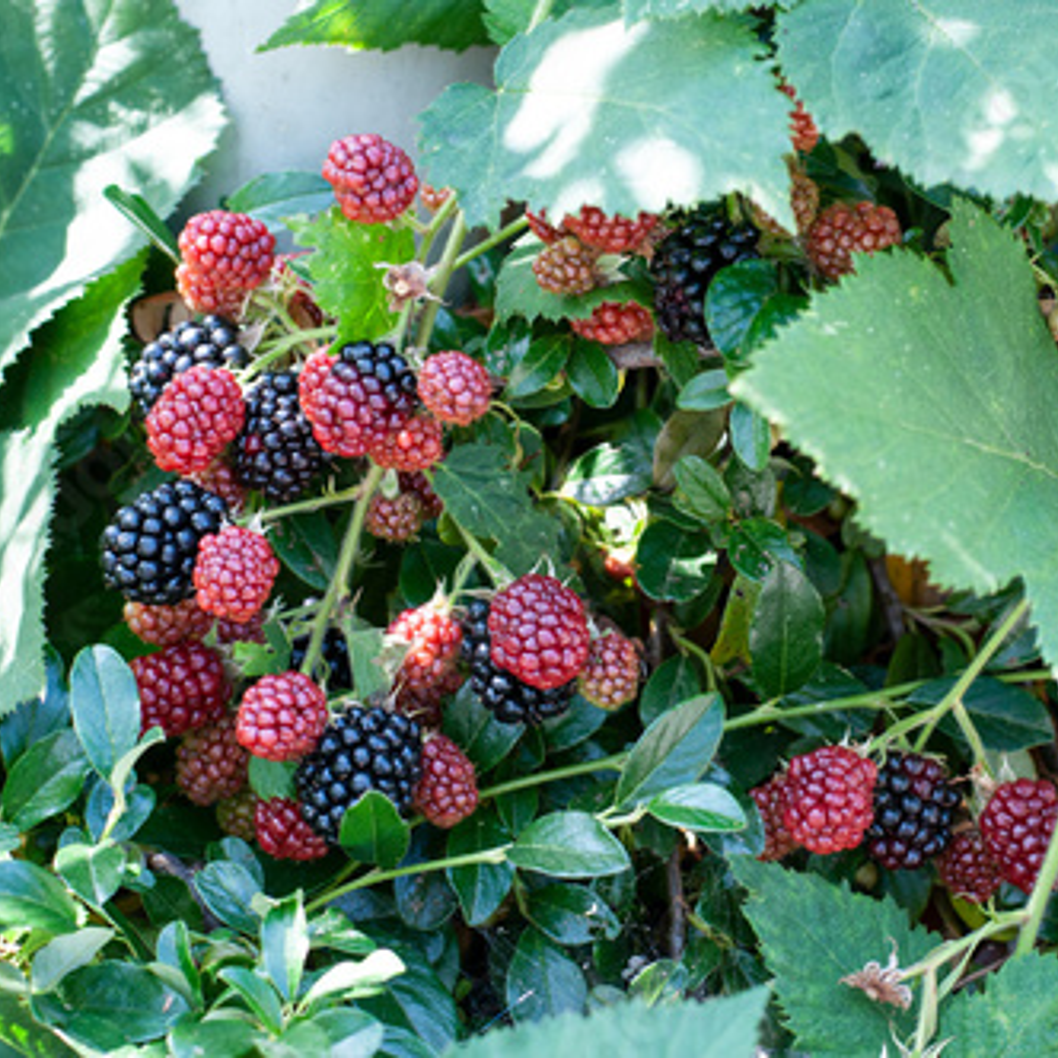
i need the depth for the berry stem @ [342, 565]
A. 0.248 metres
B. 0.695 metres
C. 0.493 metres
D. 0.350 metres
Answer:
D
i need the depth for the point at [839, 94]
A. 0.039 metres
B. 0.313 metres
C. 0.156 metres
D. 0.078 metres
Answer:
B
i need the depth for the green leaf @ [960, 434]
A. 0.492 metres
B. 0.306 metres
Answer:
B
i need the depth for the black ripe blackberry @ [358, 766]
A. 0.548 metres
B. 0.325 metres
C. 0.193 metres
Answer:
B
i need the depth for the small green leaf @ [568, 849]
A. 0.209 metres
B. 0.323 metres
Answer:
B
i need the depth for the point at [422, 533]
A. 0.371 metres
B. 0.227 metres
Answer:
A
